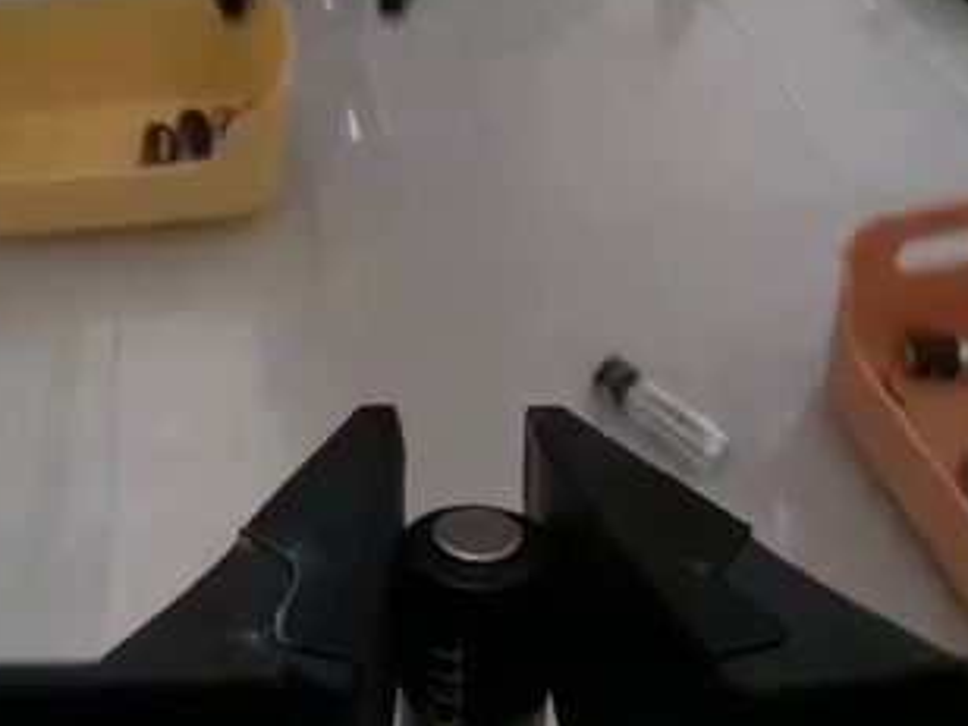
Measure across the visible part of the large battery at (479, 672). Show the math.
Real span: about 1.2 cm
Edge pixels: (400, 672), (545, 672)
Apparent span = 545 - 400 = 145 px
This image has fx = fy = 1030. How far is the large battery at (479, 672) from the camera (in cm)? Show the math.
Distance = focal length * real span / apparent span = 1030 * 1.2 / 145 = 8.5 cm
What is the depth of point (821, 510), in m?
0.313
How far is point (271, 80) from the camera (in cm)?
45.3
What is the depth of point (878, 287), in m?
0.336
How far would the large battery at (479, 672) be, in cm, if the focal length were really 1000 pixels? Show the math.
Distance = focal length * real span / apparent span = 1000 * 1.2 / 145 = 8.3 cm
